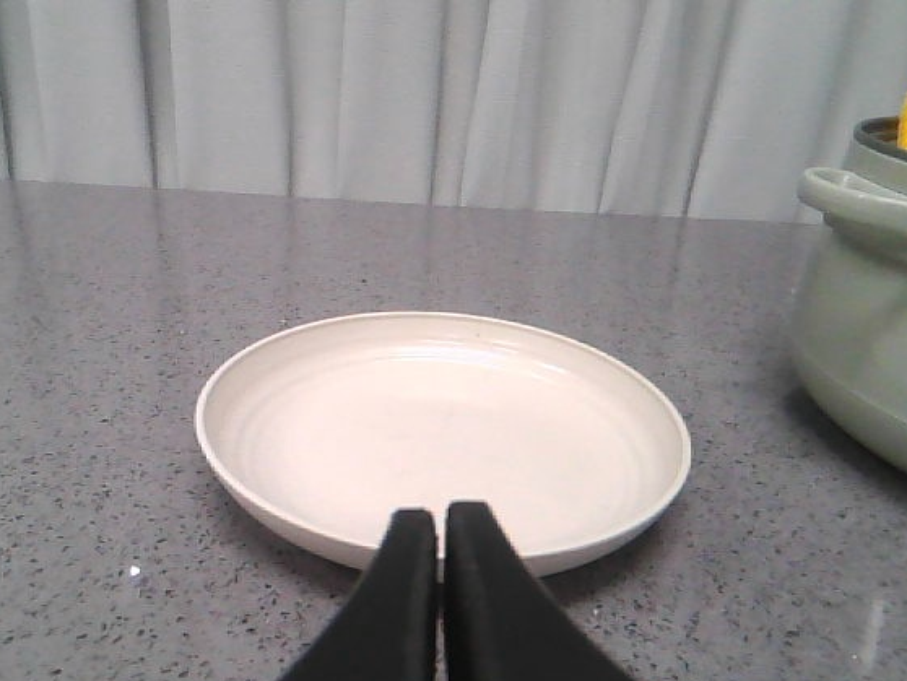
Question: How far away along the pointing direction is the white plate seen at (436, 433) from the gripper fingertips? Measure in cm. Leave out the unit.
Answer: 21

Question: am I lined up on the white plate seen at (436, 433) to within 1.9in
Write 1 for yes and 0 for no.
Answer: 0

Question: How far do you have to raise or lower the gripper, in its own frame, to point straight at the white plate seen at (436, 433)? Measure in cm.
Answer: 9 down

